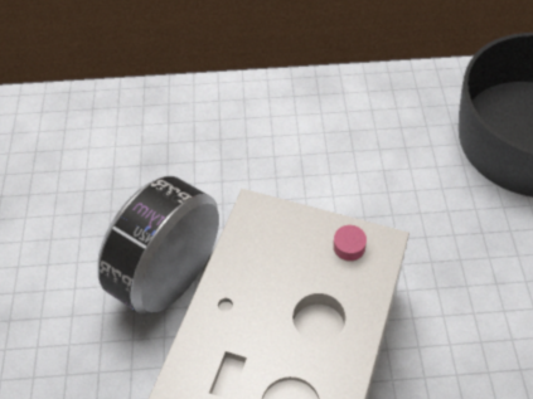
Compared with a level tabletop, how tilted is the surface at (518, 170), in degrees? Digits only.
84
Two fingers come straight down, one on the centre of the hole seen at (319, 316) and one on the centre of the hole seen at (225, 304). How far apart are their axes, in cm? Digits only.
5.3
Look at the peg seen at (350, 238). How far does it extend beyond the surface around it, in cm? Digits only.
0.9
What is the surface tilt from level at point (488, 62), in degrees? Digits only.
86
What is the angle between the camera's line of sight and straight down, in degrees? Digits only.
35
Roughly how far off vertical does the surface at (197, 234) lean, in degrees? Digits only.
0
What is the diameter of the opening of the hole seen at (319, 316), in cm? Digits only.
2.9
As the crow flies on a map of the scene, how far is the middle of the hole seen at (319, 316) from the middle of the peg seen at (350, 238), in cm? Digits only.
4.8
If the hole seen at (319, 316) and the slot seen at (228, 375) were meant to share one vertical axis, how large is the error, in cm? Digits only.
5.9
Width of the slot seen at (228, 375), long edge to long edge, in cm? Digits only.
1.2
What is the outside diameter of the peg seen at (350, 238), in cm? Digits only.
1.9
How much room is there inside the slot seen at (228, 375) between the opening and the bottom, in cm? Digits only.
0.8
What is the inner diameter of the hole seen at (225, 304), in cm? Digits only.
0.9
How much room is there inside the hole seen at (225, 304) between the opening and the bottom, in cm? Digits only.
0.5
